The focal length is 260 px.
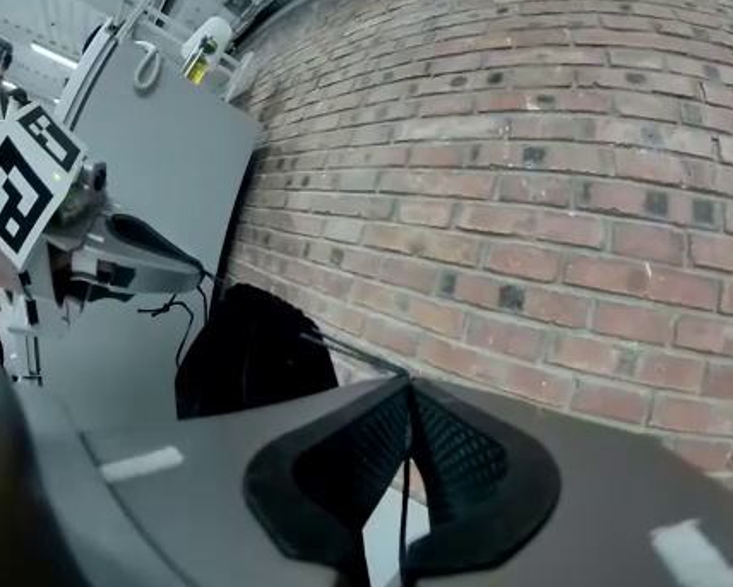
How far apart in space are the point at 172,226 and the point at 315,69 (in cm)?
67.6

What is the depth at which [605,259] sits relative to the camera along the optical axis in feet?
0.85

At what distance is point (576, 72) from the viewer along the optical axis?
0.25m

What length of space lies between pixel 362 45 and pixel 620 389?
1.01 meters

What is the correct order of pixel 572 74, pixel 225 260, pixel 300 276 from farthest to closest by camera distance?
pixel 225 260 > pixel 300 276 > pixel 572 74

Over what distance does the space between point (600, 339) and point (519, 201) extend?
0.24 m

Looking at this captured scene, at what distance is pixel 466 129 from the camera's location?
1.263 feet

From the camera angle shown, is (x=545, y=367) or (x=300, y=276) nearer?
(x=545, y=367)

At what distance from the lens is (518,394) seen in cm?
33.3

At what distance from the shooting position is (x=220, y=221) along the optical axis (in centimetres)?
72.5

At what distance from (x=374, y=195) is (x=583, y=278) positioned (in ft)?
1.33

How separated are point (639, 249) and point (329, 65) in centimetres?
94.2

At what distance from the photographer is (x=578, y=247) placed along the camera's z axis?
0.28 meters

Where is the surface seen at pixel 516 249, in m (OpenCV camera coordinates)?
(0.221, -0.062, 0.338)

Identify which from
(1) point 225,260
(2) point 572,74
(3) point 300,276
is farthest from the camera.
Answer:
(1) point 225,260

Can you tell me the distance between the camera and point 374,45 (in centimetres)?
54.1

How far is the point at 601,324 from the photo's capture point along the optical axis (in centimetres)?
26.5

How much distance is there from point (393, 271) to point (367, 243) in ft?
0.27

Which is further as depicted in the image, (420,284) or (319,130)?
(319,130)

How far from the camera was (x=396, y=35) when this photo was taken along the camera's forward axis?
19.54 inches

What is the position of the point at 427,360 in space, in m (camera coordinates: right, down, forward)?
(0.098, 0.113, 0.421)

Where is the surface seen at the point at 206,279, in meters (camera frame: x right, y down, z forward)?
(-0.485, -0.030, 0.746)

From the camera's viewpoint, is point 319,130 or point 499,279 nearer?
point 499,279
